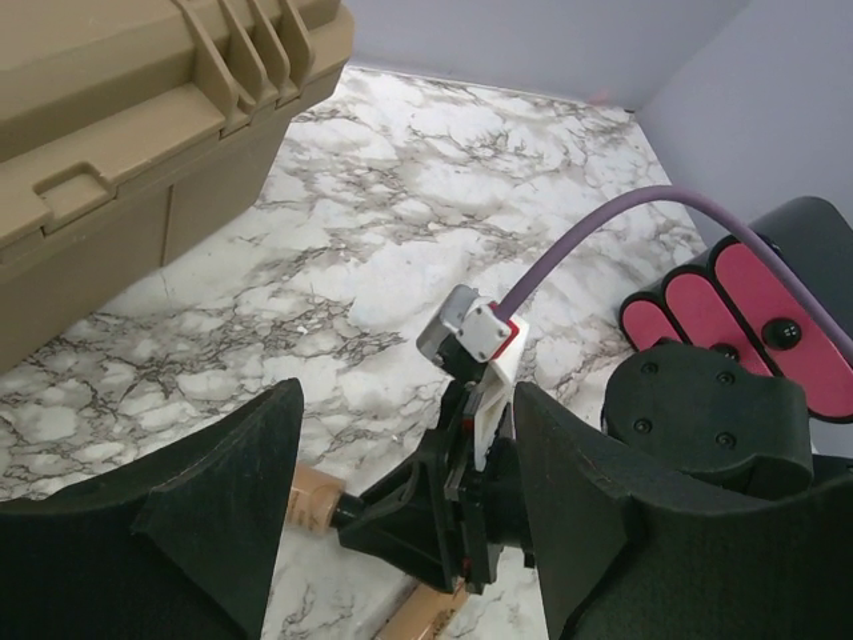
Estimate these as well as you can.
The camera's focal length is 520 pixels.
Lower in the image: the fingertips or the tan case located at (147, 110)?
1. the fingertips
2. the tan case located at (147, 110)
1
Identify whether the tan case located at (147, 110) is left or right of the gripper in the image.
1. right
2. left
2
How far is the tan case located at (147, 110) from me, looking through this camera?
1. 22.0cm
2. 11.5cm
1
